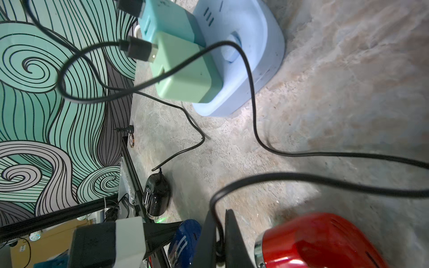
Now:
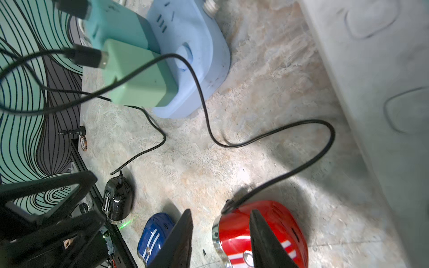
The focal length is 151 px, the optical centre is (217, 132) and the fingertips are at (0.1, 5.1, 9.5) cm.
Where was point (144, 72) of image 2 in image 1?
[190, 64]
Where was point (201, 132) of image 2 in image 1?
[243, 133]
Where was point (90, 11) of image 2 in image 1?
[144, 8]
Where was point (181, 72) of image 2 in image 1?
[227, 65]
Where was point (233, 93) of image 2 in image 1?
[287, 88]
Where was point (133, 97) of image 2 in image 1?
[179, 91]
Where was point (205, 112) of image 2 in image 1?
[254, 107]
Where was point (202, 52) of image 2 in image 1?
[254, 39]
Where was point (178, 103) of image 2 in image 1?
[222, 99]
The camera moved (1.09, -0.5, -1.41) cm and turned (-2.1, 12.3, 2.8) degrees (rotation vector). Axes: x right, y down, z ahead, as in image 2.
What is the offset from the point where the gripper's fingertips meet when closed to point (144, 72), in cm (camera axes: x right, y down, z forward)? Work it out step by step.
In image 1: (190, 64)
Lens distortion: small
With the camera's turn undone = (190, 64) rotated by (2.1, -12.3, -2.8) degrees = (150, 55)
Parallax in y = 55 − 72 = -17 px
Pixels from centre = 55 − 132 = -77 px
Depth = (focal length × move down − pixels from centre × move ahead) ÷ parallax = (151 × (-0.5) − (-77) × (-1.41)) ÷ (-17) = (-75.5 − 108.57) ÷ (-17) = -184.07 ÷ (-17) = 10.8 cm
Right of the camera ≈ -5.2 cm
Down from the camera ≈ -4.0 cm
Offset = (right, down, depth) − fingertips = (-5.2, -4.0, 10.8) − (0.1, 5.1, 9.5) = (-5.3, -9.1, 1.3) cm
Is that point where the fingertips would close? no
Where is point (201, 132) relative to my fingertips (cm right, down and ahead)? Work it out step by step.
In image 1: (243, 133)
Lens distortion: small
With the camera's turn undone = (243, 133) rotated by (2.1, -12.3, -2.8) degrees = (210, 127)
Parallax in x = 210 − 201 = 9 px, too small to triangulate
Estimated depth ≈ 15.8 cm
Right of the camera = (x − centre x) × depth ÷ focal length = (201 − 217) × 15.8 ÷ 151 = -1.7 cm
Down from the camera = (y − centre y) × depth ÷ focal length = (132 − 132) × 15.8 ÷ 151 = 0.0 cm
Offset = (right, down, depth) − fingertips = (-1.7, 0.0, 15.8) − (0.1, 5.1, 9.5) = (-1.8, -5.1, 6.3) cm
Is that point where the fingertips would close? no
